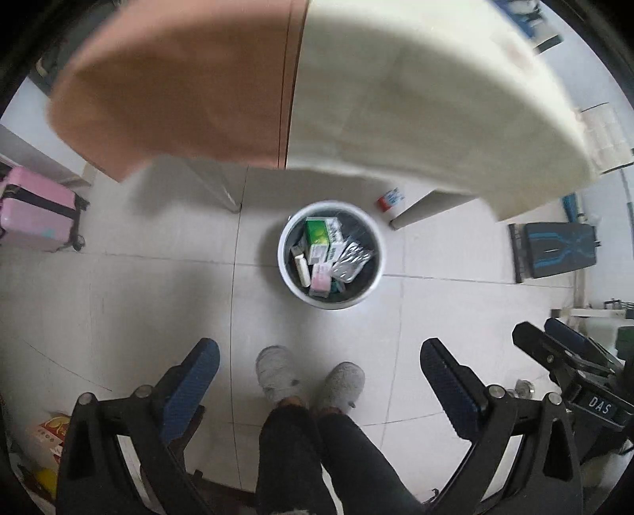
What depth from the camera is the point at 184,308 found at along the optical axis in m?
0.719

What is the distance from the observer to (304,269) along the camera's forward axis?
549mm

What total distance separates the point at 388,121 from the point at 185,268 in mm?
746

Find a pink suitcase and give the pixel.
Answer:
[35,214]

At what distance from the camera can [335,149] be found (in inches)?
11.56

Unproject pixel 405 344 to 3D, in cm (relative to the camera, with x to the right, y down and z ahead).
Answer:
(30.5, 27.0, 81.8)

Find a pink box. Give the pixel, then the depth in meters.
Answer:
(320,282), 0.553 meters

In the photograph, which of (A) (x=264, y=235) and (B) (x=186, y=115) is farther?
(A) (x=264, y=235)

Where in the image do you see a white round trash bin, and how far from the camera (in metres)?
[285, 273], 0.523 metres

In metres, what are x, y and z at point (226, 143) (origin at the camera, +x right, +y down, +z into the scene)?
(-0.124, -0.166, 0.275)

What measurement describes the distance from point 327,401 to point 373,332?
0.913 feet

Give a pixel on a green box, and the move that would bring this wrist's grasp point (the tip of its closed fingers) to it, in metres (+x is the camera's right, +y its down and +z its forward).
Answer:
(317, 234), offset (-0.007, -0.111, 0.399)

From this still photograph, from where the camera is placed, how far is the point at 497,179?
29.2 cm

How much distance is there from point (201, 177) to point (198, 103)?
292mm

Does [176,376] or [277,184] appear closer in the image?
[176,376]

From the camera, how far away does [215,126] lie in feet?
0.764

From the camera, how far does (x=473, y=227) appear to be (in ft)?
2.959

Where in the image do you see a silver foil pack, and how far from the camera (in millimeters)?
(351, 261), 574 millimeters

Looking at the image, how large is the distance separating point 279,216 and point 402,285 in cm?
48.1

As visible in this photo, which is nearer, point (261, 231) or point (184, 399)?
point (184, 399)

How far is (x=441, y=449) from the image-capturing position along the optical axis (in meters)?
0.814

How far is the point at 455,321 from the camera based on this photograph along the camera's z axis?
0.856m
